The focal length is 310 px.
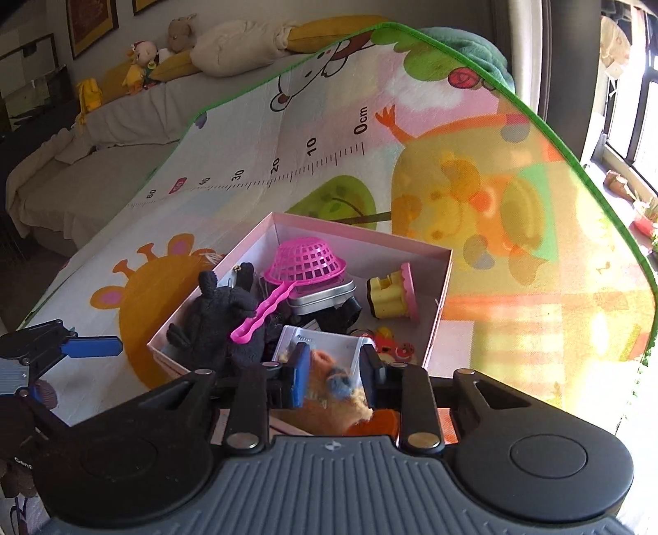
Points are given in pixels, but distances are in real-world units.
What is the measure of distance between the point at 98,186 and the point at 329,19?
1066 mm

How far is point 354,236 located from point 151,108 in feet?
4.75

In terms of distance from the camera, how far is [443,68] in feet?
1.04

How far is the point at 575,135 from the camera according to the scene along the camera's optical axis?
63.5 centimetres

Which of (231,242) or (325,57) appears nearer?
(231,242)

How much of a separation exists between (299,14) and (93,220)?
3.374 ft

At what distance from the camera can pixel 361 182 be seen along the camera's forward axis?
15.43 inches

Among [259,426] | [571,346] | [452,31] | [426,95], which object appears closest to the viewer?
[259,426]

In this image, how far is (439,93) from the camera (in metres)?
0.32

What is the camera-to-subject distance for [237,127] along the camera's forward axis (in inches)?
24.55

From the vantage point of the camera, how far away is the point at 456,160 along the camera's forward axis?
0.31 metres

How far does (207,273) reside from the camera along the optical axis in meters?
0.23

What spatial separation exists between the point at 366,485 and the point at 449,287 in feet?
0.94

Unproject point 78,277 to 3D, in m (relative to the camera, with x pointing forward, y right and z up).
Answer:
(0.371, -0.416, -0.001)

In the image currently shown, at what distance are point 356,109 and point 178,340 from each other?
37.8cm

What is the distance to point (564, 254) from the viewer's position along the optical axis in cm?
24.8

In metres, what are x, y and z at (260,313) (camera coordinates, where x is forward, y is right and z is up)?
(0.221, -0.053, -0.027)

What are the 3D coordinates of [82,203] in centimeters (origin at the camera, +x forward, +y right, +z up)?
(85.2, -95.4, 28.2)

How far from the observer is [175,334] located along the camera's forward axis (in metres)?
0.21

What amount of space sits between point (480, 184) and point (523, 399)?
290 mm

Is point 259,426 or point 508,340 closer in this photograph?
point 259,426

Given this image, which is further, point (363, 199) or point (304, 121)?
point (304, 121)

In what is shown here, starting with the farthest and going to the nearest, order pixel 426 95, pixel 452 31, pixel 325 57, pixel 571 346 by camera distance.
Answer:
1. pixel 325 57
2. pixel 452 31
3. pixel 426 95
4. pixel 571 346
